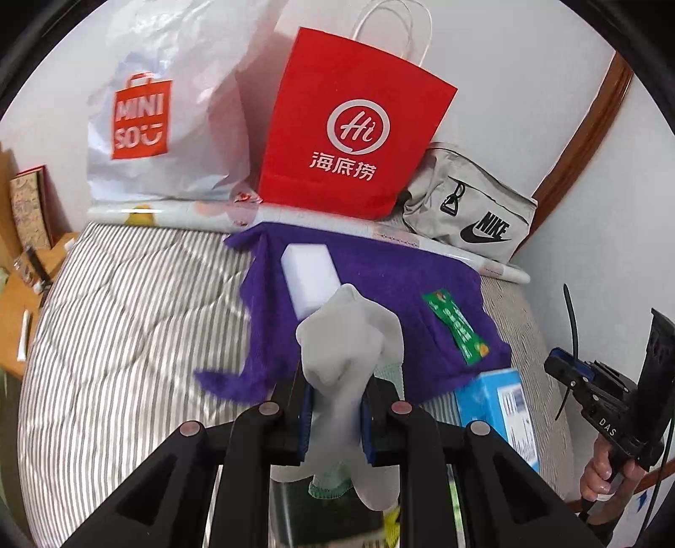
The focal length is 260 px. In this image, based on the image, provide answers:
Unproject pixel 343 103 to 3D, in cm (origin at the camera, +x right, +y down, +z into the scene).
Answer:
(1.2, -23.9, 26.4)

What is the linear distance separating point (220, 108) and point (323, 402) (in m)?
0.303

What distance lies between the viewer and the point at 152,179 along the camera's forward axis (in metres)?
0.238

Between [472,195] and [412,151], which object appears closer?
[412,151]

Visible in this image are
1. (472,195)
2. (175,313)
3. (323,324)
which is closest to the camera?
(323,324)

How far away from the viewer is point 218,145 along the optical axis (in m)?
0.251

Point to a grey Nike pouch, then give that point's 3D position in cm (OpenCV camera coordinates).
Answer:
[473, 211], at (25.2, -14.8, 40.4)

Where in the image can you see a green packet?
(458,325)

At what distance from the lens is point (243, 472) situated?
0.050 metres

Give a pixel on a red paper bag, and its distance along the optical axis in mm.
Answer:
(359,131), 300 mm

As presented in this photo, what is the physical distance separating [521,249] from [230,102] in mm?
832

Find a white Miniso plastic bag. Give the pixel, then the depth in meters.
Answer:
[165,106], 0.175 meters

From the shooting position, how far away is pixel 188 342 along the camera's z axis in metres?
0.228

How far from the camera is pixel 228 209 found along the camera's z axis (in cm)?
29.7

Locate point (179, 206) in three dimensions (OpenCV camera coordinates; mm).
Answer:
(-196, -110, 276)

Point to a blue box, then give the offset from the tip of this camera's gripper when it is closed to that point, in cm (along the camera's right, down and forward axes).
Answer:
[500,415], offset (18.9, 10.4, 9.3)

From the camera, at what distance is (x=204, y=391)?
0.208 meters

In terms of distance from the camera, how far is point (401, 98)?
261 mm

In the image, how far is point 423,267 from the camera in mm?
380

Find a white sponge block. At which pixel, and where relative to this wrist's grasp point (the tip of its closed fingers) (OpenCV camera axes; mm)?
(310,274), offset (-24, -54, 144)

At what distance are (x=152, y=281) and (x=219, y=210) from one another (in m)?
0.121

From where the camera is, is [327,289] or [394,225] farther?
[394,225]

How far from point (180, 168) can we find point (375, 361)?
0.984 feet
